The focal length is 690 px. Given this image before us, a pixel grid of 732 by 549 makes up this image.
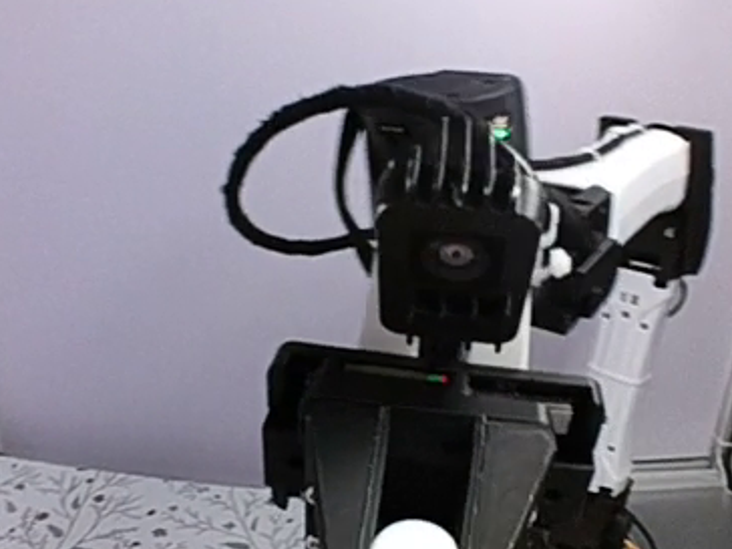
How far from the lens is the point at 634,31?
0.66 metres

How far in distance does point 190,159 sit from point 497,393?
60.9 centimetres

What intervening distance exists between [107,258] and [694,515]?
2.523 ft

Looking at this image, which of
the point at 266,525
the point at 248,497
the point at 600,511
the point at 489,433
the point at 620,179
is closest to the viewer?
the point at 489,433

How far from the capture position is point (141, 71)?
27.88 inches

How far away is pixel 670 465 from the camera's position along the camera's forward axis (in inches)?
31.88

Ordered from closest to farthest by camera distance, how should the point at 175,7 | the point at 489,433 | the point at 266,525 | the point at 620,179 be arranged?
the point at 489,433, the point at 620,179, the point at 175,7, the point at 266,525

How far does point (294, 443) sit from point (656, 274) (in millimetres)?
396

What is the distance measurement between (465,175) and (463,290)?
29mm

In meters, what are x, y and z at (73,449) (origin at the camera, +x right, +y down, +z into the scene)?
(-0.407, 0.247, 0.879)

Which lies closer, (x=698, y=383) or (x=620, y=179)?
(x=620, y=179)

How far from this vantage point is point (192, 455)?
33.93 inches

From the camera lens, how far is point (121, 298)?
0.80 metres

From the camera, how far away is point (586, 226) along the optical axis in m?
0.34

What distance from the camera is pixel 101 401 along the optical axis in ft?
2.78

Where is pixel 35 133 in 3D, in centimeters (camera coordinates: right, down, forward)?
(-39.4, -16.6, 74.0)

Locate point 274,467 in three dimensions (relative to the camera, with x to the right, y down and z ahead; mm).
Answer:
(-29, 61, 211)

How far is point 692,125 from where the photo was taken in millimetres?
683

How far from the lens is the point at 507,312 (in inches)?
6.24

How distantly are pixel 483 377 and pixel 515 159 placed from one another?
78 mm

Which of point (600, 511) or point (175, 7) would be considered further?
point (175, 7)

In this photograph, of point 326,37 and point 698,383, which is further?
point 698,383

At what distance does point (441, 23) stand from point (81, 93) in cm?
41.1
